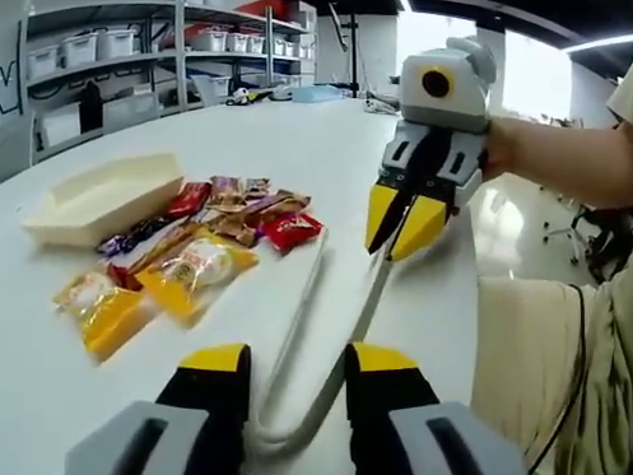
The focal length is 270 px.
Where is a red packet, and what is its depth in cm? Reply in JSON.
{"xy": [294, 229], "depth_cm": 19.7}
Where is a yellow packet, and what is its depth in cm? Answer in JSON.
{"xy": [111, 312], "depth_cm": 12.2}
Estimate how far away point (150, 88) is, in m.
2.112
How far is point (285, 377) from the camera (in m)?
0.110
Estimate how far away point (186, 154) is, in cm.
43.5
